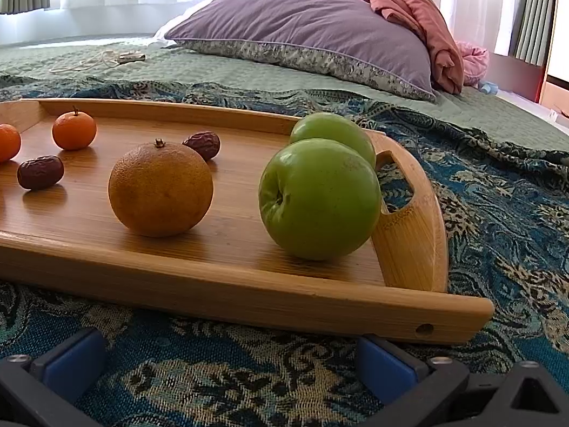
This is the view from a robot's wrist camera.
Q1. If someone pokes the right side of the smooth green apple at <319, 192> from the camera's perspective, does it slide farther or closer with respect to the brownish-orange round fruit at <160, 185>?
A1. closer

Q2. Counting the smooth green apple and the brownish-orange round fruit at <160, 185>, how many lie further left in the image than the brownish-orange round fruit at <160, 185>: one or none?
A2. none

